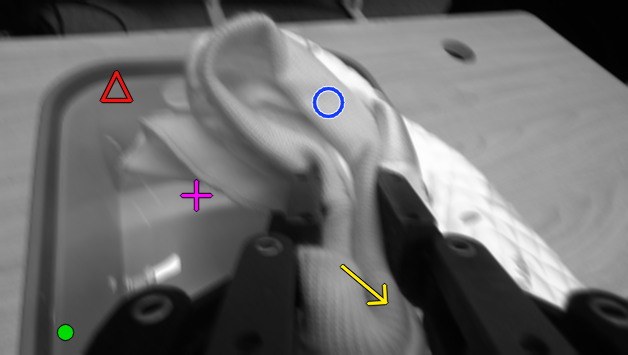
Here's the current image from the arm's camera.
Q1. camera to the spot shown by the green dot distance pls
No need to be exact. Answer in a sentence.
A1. The spot shown by the green dot sits about 5 inches away.

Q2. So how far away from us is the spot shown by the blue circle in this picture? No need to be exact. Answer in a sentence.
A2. It's 5 inches away.

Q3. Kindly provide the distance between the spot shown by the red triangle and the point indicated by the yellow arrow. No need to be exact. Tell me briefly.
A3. About 8 inches apart.

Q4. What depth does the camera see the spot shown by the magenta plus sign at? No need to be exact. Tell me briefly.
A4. 9 inches.

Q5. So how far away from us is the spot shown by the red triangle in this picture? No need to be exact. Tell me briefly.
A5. Looks like 7 inches.

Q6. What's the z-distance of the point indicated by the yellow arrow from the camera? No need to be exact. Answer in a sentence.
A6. That's 3 inches.

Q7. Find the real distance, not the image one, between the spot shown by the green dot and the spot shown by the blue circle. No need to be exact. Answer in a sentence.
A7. It comes to 5 inches.

